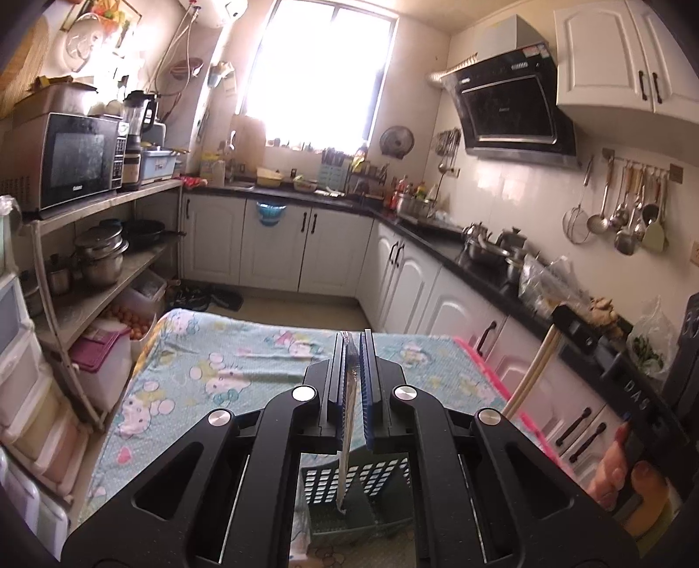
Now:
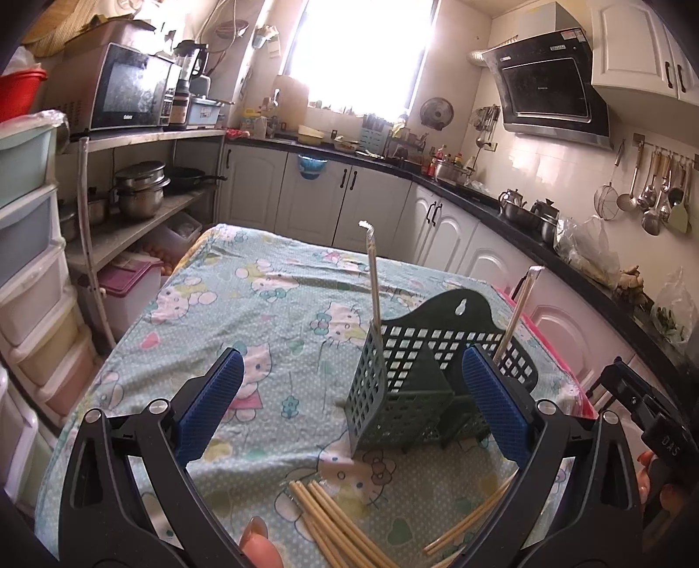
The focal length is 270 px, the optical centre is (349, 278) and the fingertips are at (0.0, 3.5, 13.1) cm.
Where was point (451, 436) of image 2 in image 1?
[396, 531]
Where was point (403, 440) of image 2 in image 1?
[348, 541]
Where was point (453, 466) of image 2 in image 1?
[399, 553]
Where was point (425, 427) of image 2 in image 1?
[368, 531]
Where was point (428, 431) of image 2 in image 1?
[373, 532]
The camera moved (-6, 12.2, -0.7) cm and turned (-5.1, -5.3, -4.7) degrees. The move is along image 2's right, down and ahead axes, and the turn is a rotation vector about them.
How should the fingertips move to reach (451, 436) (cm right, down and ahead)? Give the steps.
In image 1: (396, 531)
Lens distortion: too large to triangulate
Depth by eye ≈ 24.2 cm
Right of the camera ≈ 11.1 cm
Down from the camera ≈ 17.1 cm
Offset = (right, down, depth) − fingertips = (11.1, 17.1, 24.2) − (0.0, 3.5, 13.1) = (11.1, 13.6, 11.1) cm
If I closed now, would that point be between the fingertips? no
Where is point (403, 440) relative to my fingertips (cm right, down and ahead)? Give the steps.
In image 1: (348, 541)
Lens distortion: too large to triangulate
Depth by eye ≈ 23.0 cm
Right of the camera ≈ 5.4 cm
Down from the camera ≈ 16.1 cm
Offset = (right, down, depth) − fingertips = (5.4, 16.1, 23.0) − (0.0, 3.5, 13.1) = (5.4, 12.6, 9.9) cm
If I closed now, would that point be between the fingertips? no
